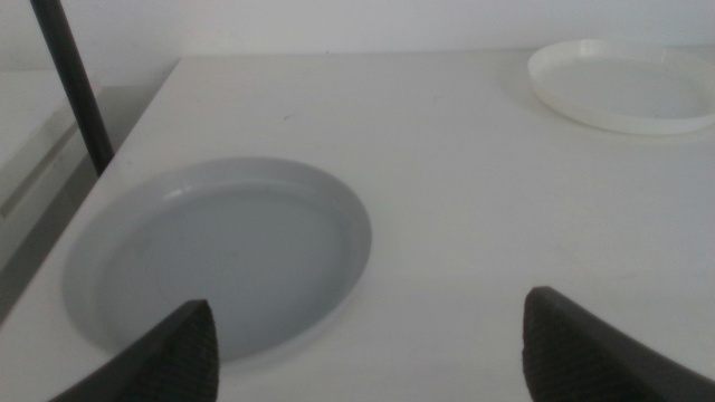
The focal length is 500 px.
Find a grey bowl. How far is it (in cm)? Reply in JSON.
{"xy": [218, 256], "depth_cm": 33.1}
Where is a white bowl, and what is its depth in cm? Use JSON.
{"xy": [626, 83], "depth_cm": 53.6}
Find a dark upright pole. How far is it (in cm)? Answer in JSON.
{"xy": [73, 83], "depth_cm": 39.0}
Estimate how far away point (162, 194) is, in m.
0.385
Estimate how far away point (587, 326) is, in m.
0.094
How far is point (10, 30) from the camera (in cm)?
57.7
